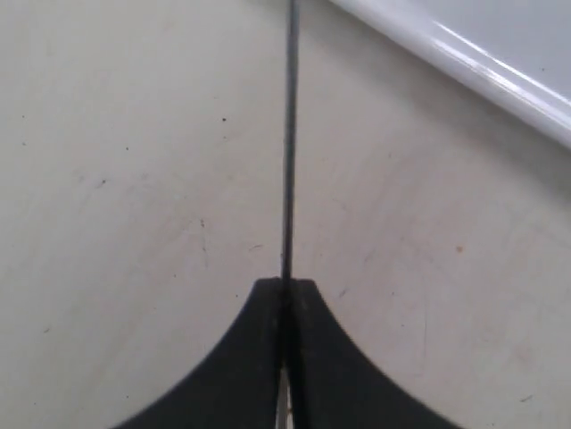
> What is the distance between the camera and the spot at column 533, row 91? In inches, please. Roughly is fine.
7 inches.
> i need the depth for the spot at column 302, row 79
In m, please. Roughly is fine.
0.21 metres.
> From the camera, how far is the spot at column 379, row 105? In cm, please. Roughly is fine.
20 centimetres.
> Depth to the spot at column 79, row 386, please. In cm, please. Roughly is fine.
22 centimetres.
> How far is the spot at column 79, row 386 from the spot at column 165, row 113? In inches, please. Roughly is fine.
6 inches.
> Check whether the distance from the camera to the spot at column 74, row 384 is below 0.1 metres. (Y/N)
N.
